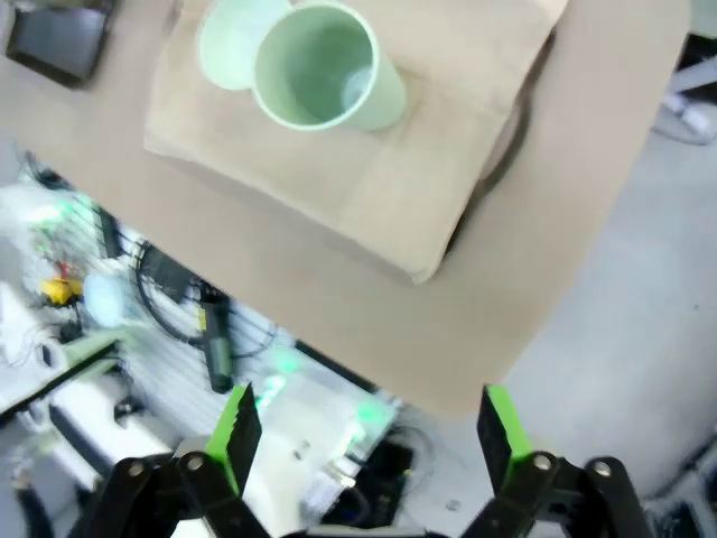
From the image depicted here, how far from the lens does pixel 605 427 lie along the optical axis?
4.318 feet

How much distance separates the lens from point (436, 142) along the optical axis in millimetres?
370

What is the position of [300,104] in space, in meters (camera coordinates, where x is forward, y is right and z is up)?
(0.306, -0.051, 0.141)

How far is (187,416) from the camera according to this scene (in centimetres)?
82.9

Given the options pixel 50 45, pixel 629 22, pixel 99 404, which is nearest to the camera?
pixel 629 22

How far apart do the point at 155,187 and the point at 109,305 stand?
15.27 inches

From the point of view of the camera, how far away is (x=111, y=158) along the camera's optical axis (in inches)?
19.61

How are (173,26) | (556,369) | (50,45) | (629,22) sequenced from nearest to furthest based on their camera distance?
(629,22) → (173,26) → (50,45) → (556,369)

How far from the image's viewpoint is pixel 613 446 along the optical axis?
132.3 cm

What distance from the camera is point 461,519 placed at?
1637 mm

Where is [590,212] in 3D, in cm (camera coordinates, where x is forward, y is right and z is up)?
(35.4, 22.4, 6.6)

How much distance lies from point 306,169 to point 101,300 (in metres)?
0.609

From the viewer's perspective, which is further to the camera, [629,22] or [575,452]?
[575,452]

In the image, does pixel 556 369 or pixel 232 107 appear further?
pixel 556 369

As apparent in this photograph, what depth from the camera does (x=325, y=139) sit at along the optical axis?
1.314 feet

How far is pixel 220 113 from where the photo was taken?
419mm

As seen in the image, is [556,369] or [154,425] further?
[556,369]

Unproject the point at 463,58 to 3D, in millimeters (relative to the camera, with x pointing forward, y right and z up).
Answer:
(338, 94, 208)

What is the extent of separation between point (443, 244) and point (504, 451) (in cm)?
29.6

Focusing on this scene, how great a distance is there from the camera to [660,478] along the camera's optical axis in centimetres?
129.0

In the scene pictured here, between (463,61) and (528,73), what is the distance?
0.063 m

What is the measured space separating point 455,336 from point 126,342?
708mm

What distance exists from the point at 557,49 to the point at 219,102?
36.6 cm
